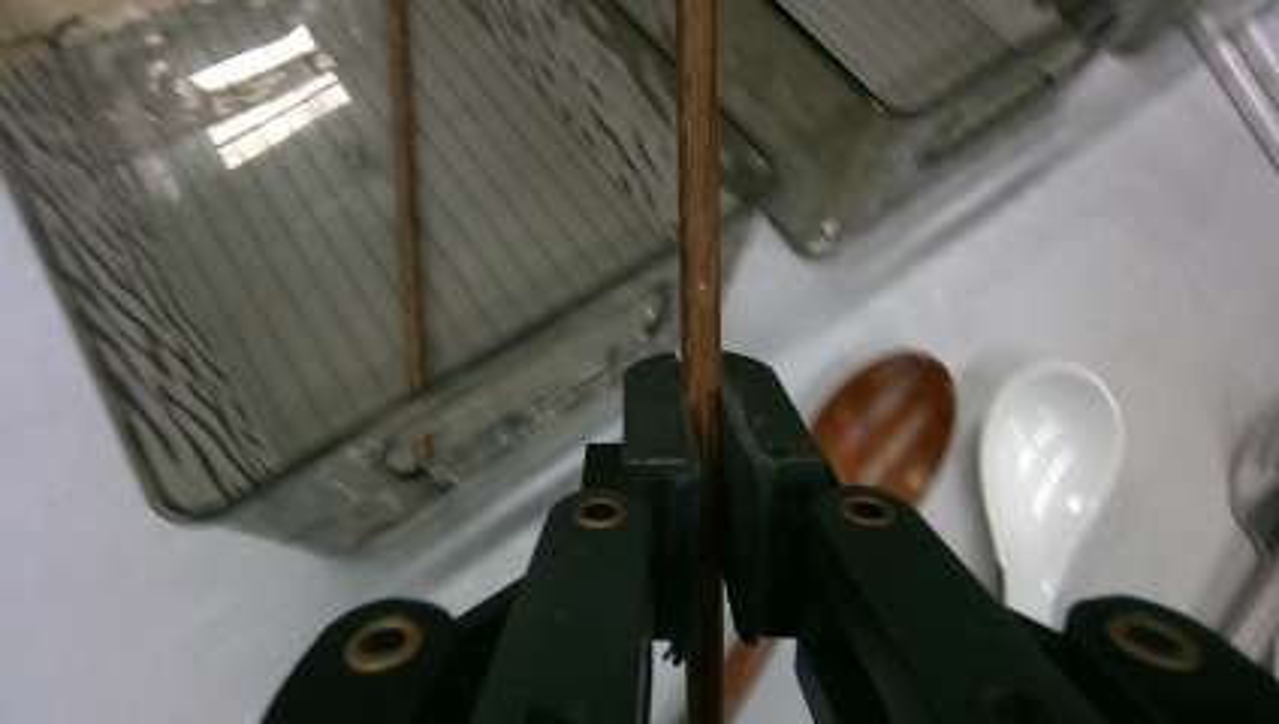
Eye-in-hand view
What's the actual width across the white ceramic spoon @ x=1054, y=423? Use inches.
about 1.5in
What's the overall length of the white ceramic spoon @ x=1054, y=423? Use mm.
about 67mm
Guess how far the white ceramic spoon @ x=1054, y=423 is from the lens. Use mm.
about 206mm
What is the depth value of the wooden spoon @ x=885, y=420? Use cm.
about 20.3cm
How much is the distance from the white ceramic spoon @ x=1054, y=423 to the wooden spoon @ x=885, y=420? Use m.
about 0.055m
